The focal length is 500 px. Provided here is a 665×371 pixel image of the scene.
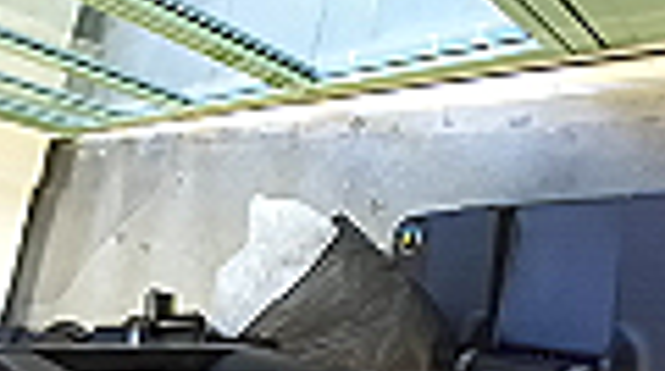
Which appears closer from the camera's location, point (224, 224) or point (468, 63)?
point (468, 63)

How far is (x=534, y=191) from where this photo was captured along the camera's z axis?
3.383 feet

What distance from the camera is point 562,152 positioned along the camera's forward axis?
3.288 ft

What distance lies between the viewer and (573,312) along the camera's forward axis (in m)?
0.688

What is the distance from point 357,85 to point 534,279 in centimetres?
91.0

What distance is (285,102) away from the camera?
1837 mm

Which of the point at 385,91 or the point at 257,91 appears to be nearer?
the point at 385,91

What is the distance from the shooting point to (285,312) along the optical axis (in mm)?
593

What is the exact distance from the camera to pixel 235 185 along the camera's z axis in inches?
80.59

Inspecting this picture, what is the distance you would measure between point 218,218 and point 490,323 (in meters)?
1.501

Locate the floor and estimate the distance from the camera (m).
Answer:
(163, 202), 2.604 m

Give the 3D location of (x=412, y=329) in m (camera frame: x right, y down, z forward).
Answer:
(0.112, 0.202, 0.689)

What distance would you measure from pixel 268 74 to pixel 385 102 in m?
0.390

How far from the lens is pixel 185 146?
2.524 m

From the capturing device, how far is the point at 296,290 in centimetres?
59.8

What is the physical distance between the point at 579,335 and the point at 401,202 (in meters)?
0.688

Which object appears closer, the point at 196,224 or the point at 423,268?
the point at 423,268

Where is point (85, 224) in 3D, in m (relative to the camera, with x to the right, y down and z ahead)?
(-1.657, 0.266, 3.543)
